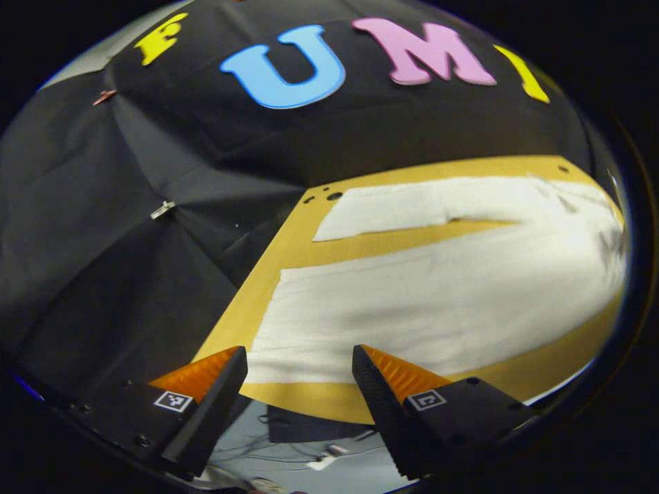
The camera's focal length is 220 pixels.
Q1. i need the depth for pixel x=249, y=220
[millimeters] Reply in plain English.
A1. Relative to the camera, pixel x=249, y=220 sits at a depth of 794 millimetres.

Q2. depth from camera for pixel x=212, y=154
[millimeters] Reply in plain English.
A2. Pixel x=212, y=154 appears at a camera distance of 642 millimetres.

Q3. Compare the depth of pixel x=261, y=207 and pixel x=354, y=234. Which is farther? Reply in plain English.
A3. Of the pair pixel x=261, y=207 and pixel x=354, y=234, the one farther out is pixel x=261, y=207.

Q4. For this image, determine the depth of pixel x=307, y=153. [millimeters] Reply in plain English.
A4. The distance between the lens and pixel x=307, y=153 is 656 millimetres.

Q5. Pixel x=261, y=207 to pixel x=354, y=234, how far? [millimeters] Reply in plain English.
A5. The estimated distance from pixel x=354, y=234 to pixel x=261, y=207 is 452 millimetres.

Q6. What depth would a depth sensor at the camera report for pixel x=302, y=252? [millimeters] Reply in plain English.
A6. Measured from the camera, pixel x=302, y=252 is 491 millimetres away.

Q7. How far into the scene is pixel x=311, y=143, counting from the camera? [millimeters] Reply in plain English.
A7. In this image, the depth of pixel x=311, y=143 is roughly 622 millimetres.

